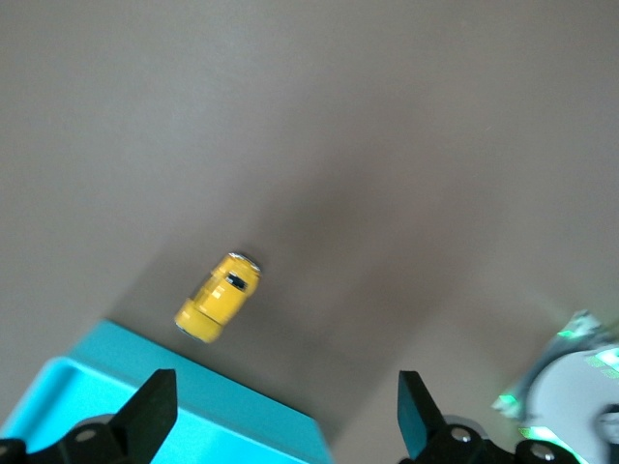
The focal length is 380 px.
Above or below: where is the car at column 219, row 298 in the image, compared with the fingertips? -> In the image, the car at column 219, row 298 is above the fingertips.
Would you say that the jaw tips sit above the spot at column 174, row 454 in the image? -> Yes.
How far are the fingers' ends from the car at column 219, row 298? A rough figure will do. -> The car at column 219, row 298 is 23 centimetres away.
